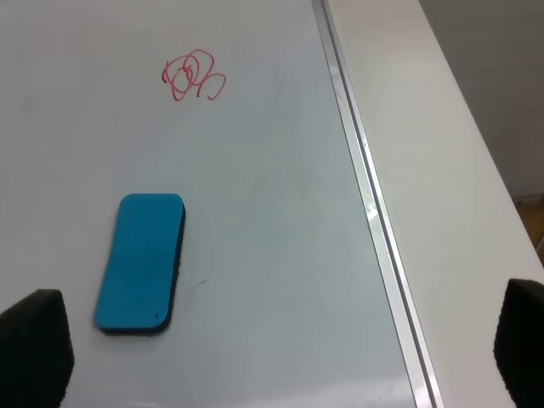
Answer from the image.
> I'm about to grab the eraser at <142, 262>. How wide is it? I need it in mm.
About 57 mm.
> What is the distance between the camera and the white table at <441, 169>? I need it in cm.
About 47.8 cm.
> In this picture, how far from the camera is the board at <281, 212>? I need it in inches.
About 17.8 in.
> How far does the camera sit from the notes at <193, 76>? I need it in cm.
About 57.2 cm.
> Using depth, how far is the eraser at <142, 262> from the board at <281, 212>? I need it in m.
About 0.127 m.
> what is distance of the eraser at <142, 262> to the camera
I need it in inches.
About 16.0 in.
